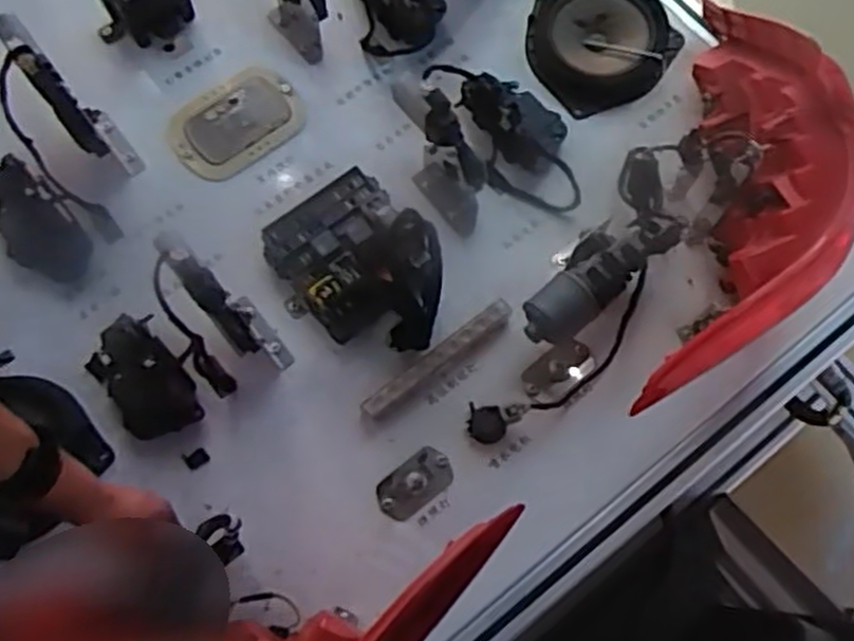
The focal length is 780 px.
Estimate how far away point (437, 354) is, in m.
0.835
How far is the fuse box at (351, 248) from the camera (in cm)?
84.8
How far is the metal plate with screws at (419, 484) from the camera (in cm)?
81.8
